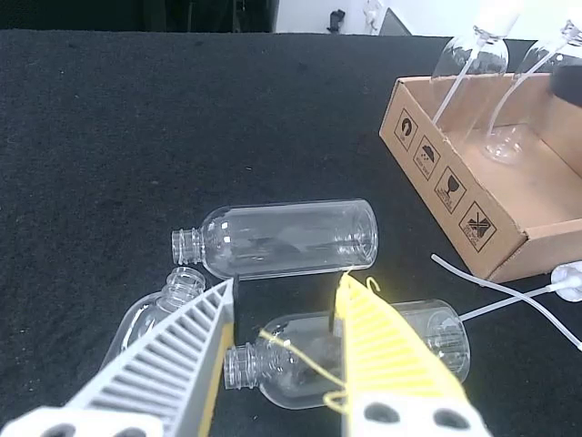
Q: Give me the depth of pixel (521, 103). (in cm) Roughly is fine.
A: Approx. 36 centimeters
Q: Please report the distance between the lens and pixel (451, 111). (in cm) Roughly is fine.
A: Approx. 33 centimeters
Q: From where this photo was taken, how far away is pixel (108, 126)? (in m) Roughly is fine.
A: Approx. 0.32 meters
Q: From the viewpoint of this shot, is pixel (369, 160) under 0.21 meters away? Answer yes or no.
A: No
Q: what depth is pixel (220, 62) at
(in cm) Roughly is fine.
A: Approx. 40 centimeters
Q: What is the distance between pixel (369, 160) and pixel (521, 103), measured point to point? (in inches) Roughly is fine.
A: Approx. 6 inches
